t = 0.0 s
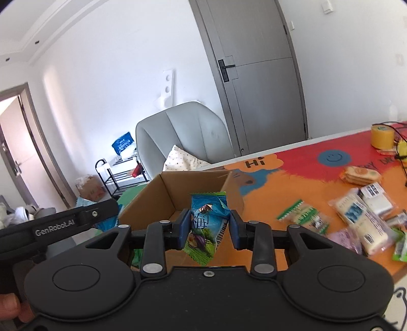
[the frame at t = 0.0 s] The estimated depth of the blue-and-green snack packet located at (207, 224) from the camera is 5.0 inches.
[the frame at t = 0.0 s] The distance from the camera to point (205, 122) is 38.3 inches.
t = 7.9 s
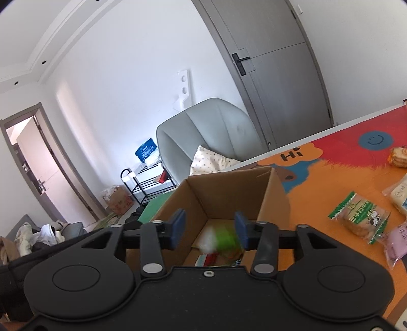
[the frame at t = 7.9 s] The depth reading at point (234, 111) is 34.9 inches.
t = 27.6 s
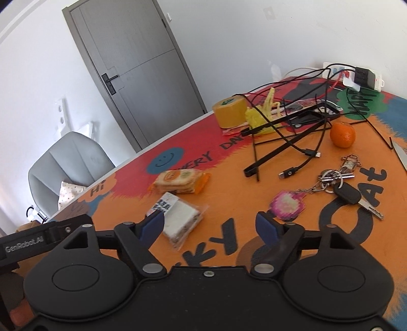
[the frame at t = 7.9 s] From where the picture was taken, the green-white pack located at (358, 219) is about 7.1 inches away.
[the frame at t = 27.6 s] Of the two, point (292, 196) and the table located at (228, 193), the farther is the table located at (228, 193).
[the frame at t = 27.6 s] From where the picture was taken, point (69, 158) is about 31.5 inches away.
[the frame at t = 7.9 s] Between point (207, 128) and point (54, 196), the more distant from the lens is point (54, 196).
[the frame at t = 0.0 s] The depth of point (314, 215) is 10.4 inches.
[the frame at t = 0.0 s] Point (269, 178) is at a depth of 17.0 inches.
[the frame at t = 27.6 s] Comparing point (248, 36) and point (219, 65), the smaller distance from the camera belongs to point (248, 36).
